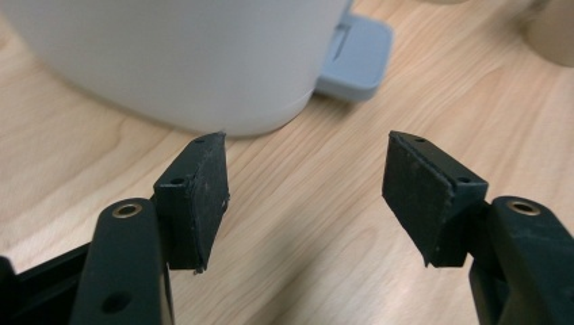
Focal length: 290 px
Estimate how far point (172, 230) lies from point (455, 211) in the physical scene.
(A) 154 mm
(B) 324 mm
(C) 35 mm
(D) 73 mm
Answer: D
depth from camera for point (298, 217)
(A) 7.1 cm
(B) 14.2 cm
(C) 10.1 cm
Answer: B
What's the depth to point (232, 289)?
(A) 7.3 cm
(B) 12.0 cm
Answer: B
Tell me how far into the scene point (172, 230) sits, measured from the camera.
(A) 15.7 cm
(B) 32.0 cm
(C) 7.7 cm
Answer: C
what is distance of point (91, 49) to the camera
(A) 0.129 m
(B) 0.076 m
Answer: A
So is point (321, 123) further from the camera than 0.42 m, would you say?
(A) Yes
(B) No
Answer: B
